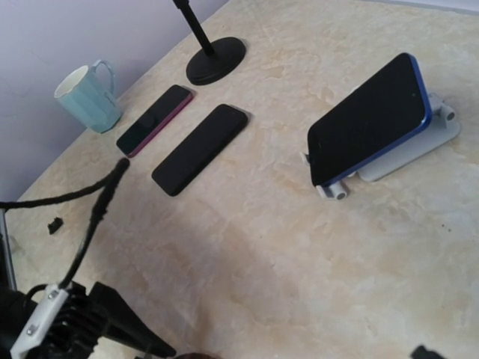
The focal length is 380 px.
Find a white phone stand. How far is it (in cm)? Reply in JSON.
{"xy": [422, 143], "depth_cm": 35.0}
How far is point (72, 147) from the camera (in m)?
0.731
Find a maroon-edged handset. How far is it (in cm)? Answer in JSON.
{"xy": [153, 120], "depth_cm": 61.3}
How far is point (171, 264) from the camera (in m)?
0.413
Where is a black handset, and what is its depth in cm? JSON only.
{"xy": [200, 149], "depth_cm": 50.0}
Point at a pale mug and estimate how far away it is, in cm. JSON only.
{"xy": [84, 97], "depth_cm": 62.4}
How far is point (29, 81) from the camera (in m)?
0.687
